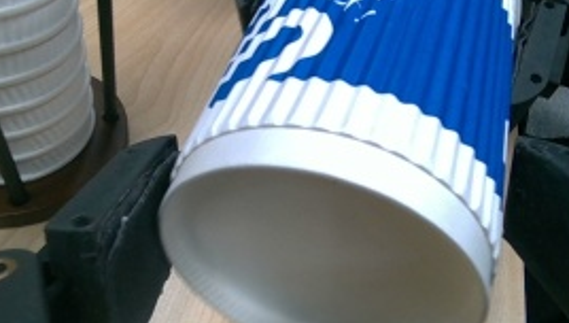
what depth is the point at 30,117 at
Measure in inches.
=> 7.7 in
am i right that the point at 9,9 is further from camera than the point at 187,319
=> no
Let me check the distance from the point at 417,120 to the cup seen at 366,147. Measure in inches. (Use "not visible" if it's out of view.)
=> 0.4 in
